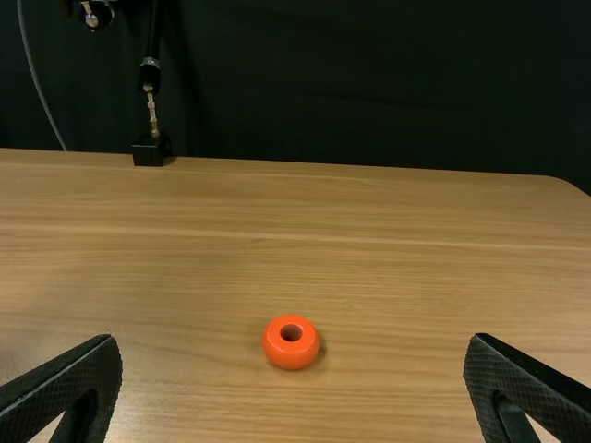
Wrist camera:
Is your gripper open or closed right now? Your gripper is open.
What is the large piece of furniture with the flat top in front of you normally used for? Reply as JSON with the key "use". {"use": "holding things on its flat top to work on or set down"}
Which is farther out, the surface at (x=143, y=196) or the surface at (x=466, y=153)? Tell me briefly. Farther: the surface at (x=466, y=153)
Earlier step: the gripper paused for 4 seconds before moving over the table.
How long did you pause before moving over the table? 4 seconds
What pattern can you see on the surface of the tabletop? Wood grain streaks
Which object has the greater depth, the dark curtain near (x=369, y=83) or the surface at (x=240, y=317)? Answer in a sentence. I think the dark curtain near (x=369, y=83).
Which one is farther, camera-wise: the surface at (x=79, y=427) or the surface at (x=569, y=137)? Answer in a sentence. The surface at (x=569, y=137) is the farther one.
